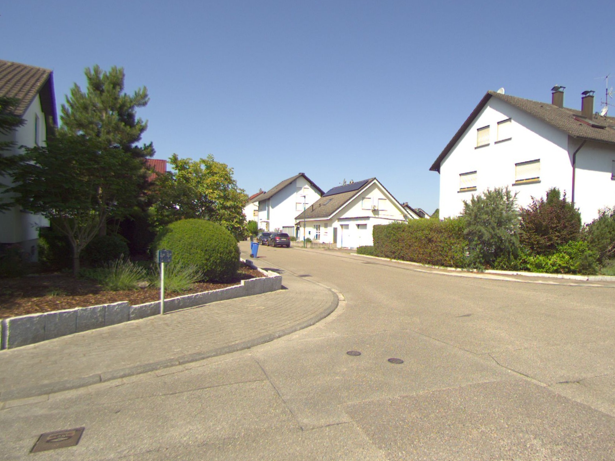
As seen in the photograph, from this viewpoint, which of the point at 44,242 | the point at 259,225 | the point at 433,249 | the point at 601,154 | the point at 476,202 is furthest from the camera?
the point at 259,225

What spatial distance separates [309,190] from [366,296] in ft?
202

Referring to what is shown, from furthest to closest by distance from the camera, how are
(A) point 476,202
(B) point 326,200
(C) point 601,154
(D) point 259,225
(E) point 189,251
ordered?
(D) point 259,225 > (B) point 326,200 > (C) point 601,154 > (A) point 476,202 > (E) point 189,251

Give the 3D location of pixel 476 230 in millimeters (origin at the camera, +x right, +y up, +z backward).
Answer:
(7375, 5, -16553)

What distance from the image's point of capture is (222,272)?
958 cm

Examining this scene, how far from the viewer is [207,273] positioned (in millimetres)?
9255

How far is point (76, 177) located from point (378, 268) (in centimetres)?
1121

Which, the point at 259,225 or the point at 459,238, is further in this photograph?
the point at 259,225

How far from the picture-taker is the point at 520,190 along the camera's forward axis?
2133cm

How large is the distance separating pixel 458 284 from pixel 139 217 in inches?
481

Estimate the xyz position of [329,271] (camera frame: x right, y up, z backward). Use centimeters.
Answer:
(86, -152, -1506)

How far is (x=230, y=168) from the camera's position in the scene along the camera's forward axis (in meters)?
13.3

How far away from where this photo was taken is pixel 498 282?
12695mm

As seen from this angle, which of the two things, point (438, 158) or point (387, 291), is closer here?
point (387, 291)

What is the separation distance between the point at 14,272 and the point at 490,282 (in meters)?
13.3

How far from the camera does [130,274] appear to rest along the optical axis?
885 centimetres

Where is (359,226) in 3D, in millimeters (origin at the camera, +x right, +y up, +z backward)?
(4798, 318, -35280)

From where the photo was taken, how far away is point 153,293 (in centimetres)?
748

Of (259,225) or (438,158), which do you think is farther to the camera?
(259,225)

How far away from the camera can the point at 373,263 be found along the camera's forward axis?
19473 millimetres

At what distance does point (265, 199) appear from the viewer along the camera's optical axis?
70.0 metres

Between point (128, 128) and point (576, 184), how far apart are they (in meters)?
20.6

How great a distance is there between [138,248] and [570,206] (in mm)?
18799
